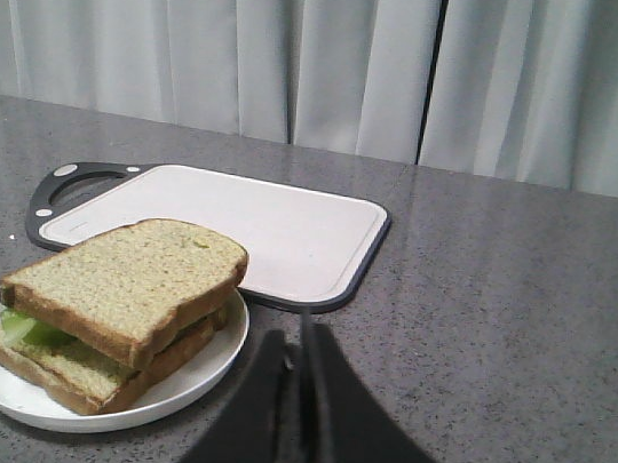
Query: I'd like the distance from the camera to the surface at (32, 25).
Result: 92.4 centimeters.
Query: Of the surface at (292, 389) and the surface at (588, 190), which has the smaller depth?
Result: The surface at (292, 389).
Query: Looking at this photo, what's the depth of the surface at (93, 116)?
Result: 92.1 centimeters.
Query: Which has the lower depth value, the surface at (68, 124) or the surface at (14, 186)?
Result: The surface at (14, 186).
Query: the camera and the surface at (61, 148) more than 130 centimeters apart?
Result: No.
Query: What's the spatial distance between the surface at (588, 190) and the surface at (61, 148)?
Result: 71.4 centimeters.
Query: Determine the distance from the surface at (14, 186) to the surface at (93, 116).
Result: 31.9 centimeters.
